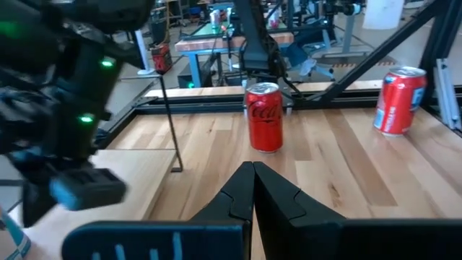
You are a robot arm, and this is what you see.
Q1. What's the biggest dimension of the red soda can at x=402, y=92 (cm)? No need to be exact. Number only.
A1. 13

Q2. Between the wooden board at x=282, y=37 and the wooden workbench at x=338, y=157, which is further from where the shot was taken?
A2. wooden board

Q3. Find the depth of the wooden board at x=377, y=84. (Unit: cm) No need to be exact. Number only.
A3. 68

